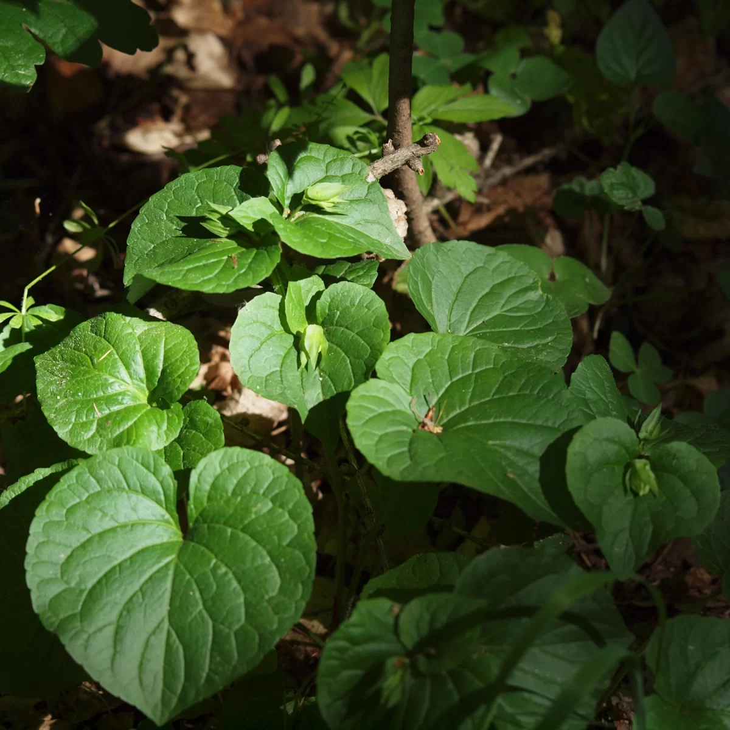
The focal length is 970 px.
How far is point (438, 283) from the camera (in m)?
0.241
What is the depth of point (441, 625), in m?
0.187
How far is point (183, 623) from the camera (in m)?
0.190
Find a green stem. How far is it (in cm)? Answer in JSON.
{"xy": [340, 535], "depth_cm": 22.7}
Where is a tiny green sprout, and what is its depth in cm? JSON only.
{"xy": [325, 194], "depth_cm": 22.0}
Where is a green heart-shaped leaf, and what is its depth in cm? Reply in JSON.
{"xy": [170, 576], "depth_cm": 19.5}
